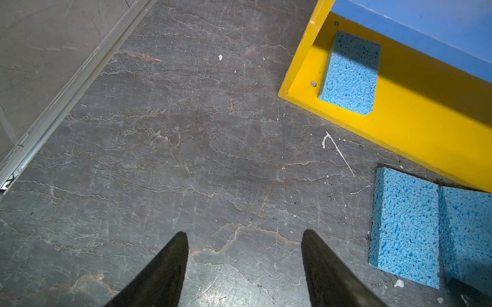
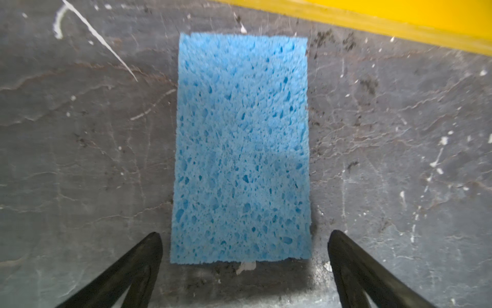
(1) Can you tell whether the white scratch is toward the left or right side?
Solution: left
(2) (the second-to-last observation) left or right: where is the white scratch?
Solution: right
